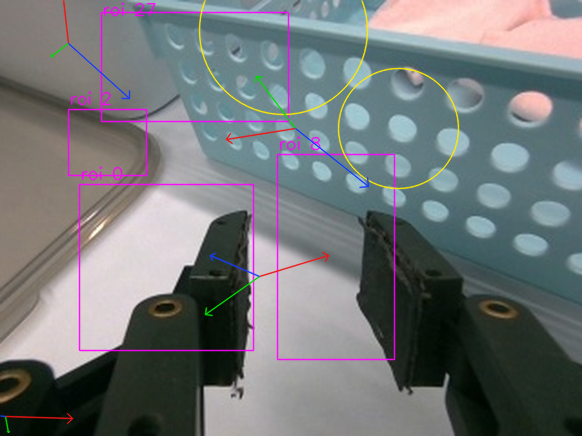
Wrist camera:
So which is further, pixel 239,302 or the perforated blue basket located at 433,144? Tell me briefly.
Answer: The more distant is the perforated blue basket located at 433,144.
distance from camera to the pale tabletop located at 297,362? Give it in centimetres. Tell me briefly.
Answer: 13.2 centimeters, roughly.
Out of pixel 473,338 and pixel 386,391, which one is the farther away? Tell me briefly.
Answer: pixel 386,391
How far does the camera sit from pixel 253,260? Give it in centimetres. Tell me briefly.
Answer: 16.1 centimeters, roughly.
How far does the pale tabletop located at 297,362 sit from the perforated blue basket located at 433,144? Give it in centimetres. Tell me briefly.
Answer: ~8.2 centimeters
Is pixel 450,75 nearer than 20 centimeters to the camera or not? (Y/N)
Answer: Y
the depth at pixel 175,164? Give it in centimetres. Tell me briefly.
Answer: Roughly 20.5 centimeters.
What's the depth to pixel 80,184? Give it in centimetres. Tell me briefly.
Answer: It's roughly 20.0 centimeters from the lens.
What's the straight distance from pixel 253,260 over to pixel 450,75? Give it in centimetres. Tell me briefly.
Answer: Just about 9.7 centimeters.
